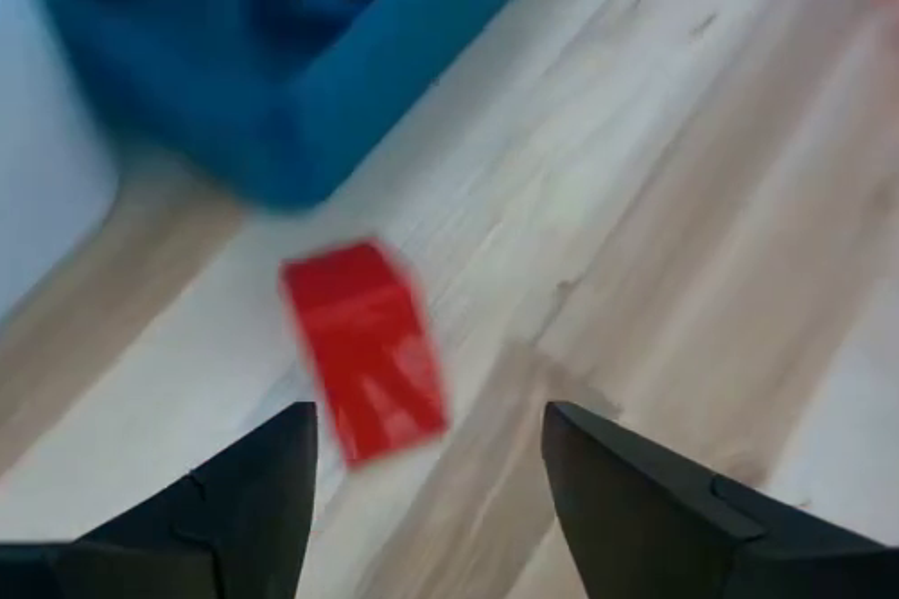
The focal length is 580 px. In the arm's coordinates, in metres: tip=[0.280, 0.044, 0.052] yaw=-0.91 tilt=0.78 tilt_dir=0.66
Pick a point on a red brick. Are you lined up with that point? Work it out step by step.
Red brick: pixel (366, 350)
Where the gripper would land, going straight down: (422, 485)
Error right in the picture ≈ -0.015 m
Error up in the picture ≈ 0.028 m
Picture right, in the arm's axes = (cos(yaw), sin(yaw)) = (cos(-0.91), sin(-0.91)) = (0.614, -0.790)
Picture up, in the arm's axes = (-sin(yaw), cos(yaw)) = (0.790, 0.614)
Move = error right × picture right + error up × picture up = -0.015 × (0.614, -0.790) + 0.028 × (0.790, 0.614) = (0.013, 0.029) m
Goal = tip + move = (0.280, 0.044) + (0.013, 0.029) = (0.293, 0.073) m
Length of the move = √(0.013² + 0.029²) = 0.032 m
Lined up (within 0.02 m)? 0.032 ≥ 0.02, so no
